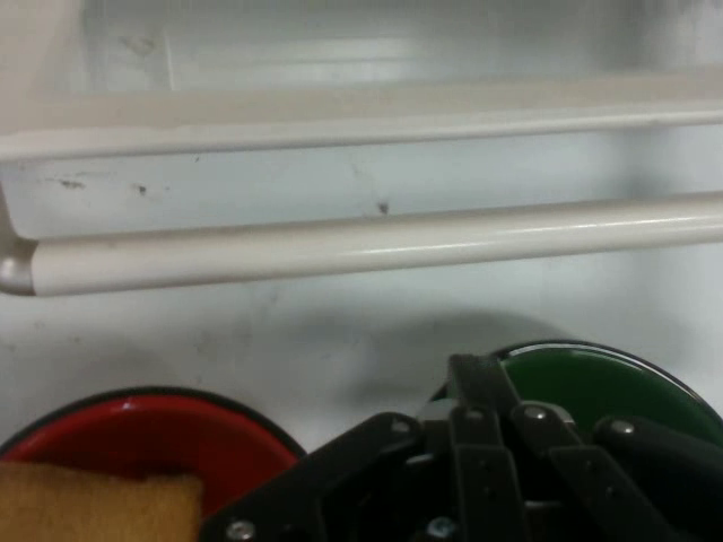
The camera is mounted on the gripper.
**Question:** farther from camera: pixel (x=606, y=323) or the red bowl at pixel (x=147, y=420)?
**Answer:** Pixel (x=606, y=323).

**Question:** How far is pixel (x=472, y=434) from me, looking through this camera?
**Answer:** 5.0 inches.

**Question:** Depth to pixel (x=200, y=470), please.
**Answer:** 11.6 inches.

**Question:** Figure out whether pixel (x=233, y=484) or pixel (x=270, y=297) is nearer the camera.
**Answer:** Pixel (x=233, y=484).

